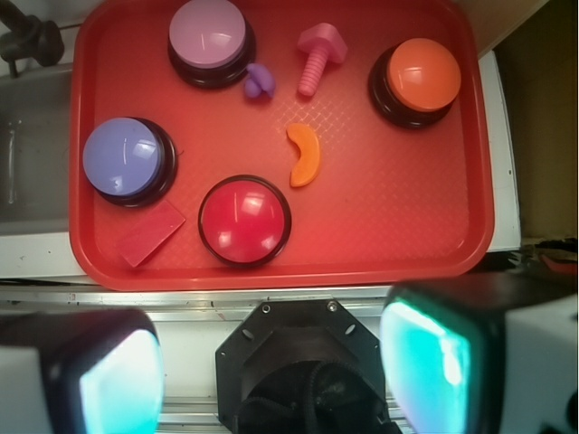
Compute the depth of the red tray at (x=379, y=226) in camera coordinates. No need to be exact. 292 millimeters
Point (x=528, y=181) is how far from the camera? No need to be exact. 291 millimeters
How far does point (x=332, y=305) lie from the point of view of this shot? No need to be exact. 275 millimeters
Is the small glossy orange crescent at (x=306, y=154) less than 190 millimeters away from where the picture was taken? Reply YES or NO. NO
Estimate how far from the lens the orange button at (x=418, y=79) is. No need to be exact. 264 millimeters
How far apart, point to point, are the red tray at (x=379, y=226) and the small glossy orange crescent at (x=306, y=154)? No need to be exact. 101 millimeters
